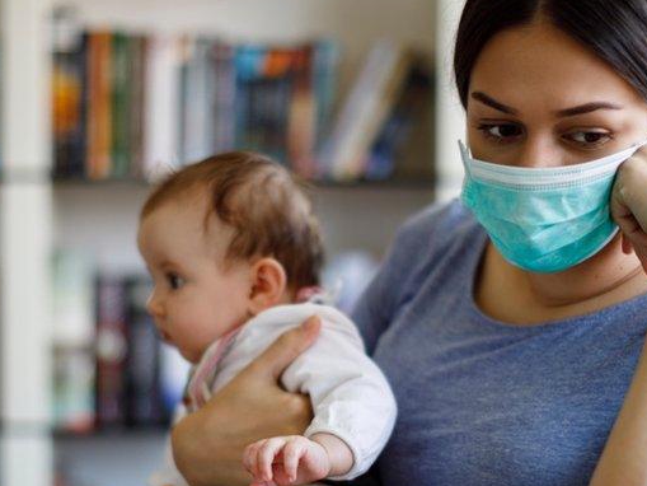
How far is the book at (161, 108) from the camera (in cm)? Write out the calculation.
Endpoints: (162, 34), (160, 179)
True span: about 32.1 cm
Span in the image = sqrt((162 - 160)^2 + (179 - 34)^2) = 145 px
Focal length: about 1100 px
Depth = focal length * true span / span in the image = 1100 * 32.1 / 145 = 243.5 cm
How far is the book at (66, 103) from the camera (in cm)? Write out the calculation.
Endpoints: (69, 7), (68, 179)
True span: about 37.8 cm
Span in the image = sqrt((69 - 68)^2 + (179 - 7)^2) = 172 px
Depth = focal length * true span / span in the image = 1100 * 37.8 / 172 = 241.7 cm
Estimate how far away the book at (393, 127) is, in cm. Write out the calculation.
Endpoints: (429, 66), (374, 181)
True span: about 29.0 cm
Span in the image = sqrt((429 - 374)^2 + (181 - 66)^2) = 127 px
Depth = focal length * true span / span in the image = 1100 * 29.0 / 127 = 251.2 cm
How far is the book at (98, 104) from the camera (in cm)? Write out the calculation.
Endpoints: (99, 31), (97, 179)
True span: about 32.6 cm
Span in the image = sqrt((99 - 97)^2 + (179 - 31)^2) = 148 px
Depth = focal length * true span / span in the image = 1100 * 32.6 / 148 = 242.3 cm
